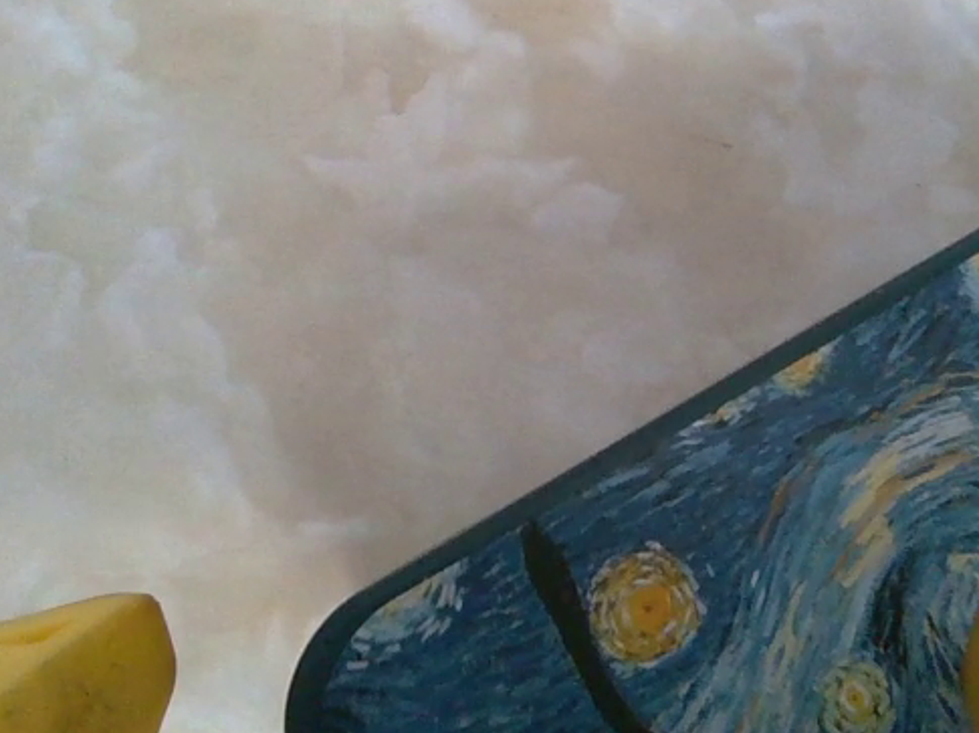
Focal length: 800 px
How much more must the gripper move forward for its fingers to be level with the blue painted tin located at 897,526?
0.008 metres.
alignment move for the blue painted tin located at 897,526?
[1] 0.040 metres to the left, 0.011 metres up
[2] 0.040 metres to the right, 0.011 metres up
[2] 0.040 metres to the right, 0.011 metres up
